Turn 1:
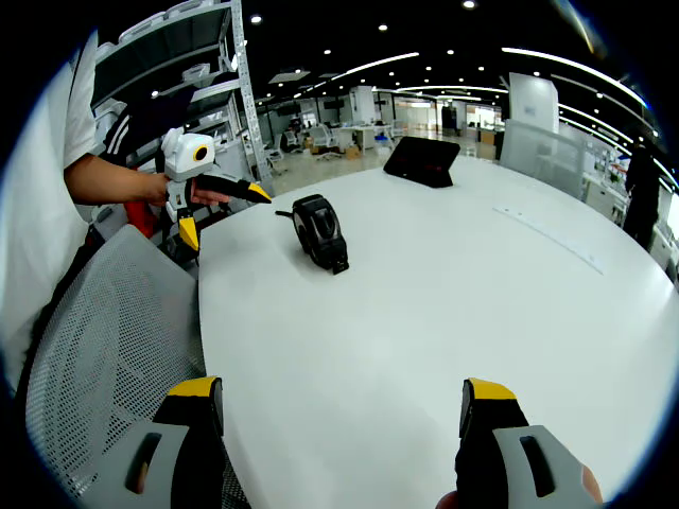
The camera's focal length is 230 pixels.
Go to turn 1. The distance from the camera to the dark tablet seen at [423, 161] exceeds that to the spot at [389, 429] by 411 mm.
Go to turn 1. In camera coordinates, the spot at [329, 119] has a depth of 4916 mm.
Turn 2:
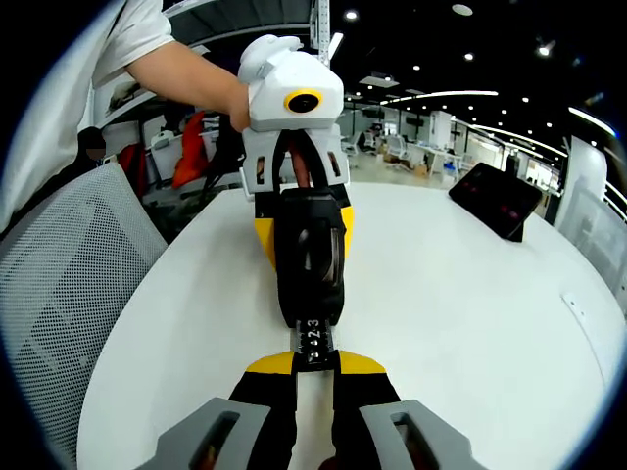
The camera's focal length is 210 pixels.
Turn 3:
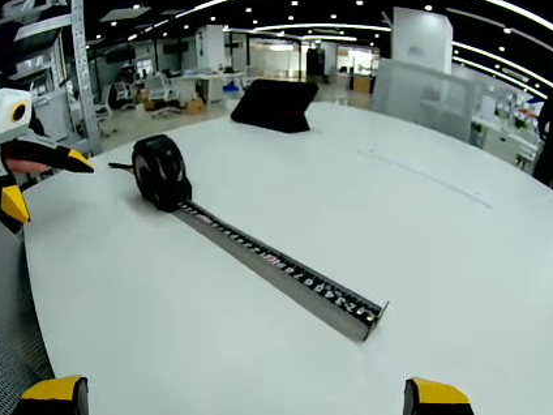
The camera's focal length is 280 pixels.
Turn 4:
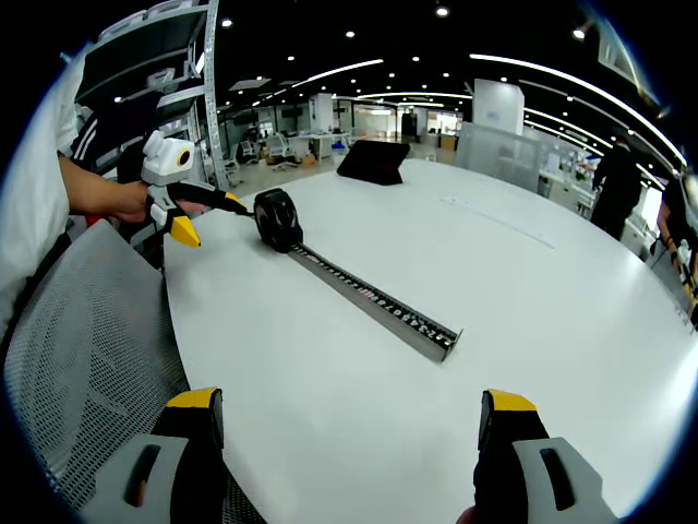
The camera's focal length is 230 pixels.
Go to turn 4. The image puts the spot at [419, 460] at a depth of 114 mm.
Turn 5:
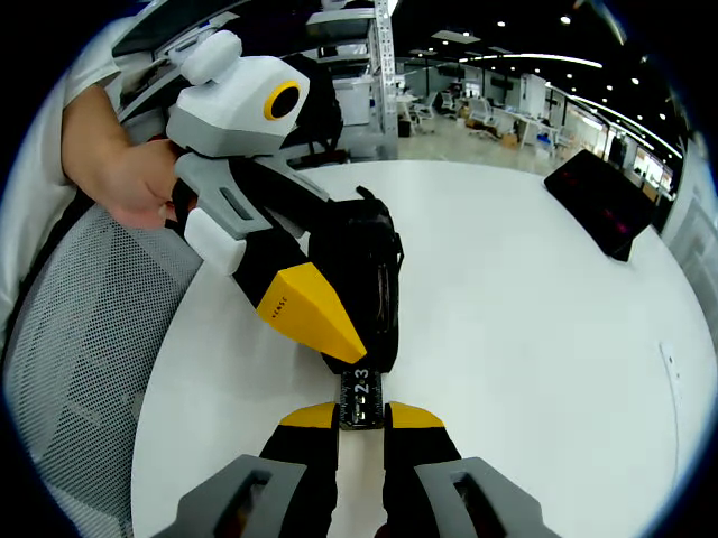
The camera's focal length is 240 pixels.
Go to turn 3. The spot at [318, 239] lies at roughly 269 mm from the camera.
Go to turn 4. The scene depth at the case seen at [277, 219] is 301 mm.
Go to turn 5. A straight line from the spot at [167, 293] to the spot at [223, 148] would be 212 mm long.
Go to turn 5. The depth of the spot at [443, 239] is 241 mm.
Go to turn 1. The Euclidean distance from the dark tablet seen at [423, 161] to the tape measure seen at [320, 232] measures 453 mm.
